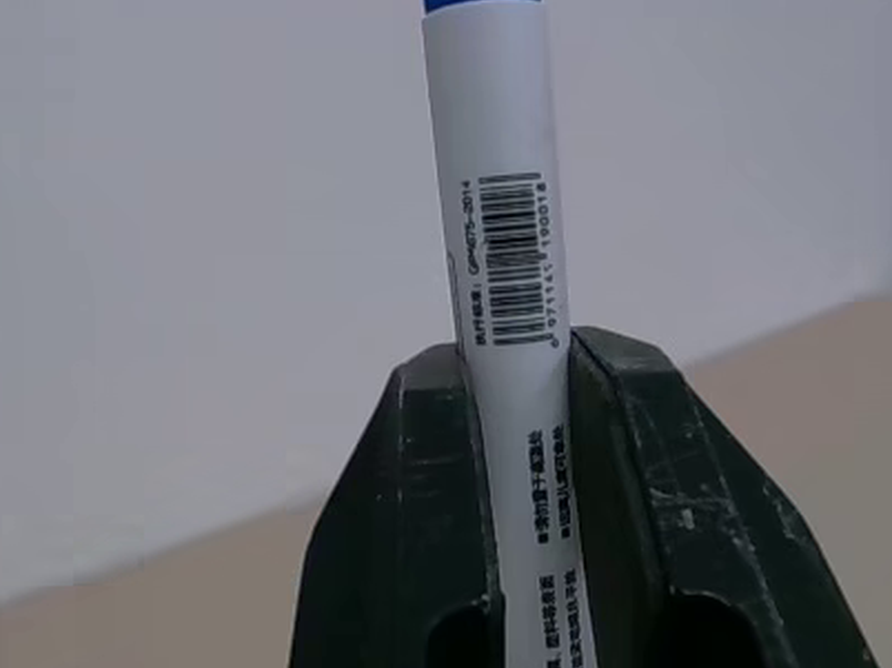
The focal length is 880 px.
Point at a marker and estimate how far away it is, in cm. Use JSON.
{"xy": [484, 16], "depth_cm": 8.4}
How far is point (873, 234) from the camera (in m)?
0.85
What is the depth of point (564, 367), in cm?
8.9
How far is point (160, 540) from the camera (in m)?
0.59
